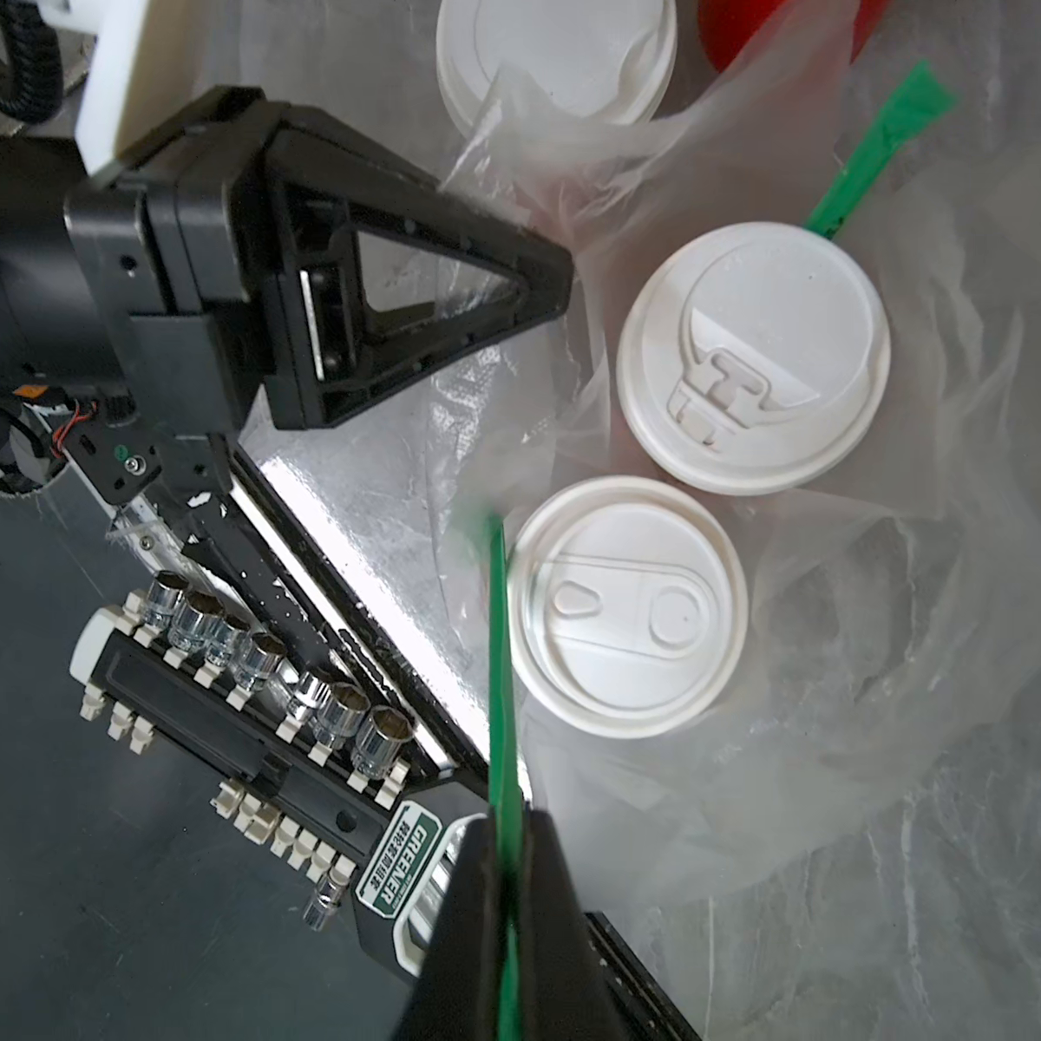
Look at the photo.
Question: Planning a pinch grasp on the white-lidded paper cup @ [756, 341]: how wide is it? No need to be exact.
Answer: Approx. 4 inches.

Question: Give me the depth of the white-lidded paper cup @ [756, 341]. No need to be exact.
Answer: Approx. 8 inches.

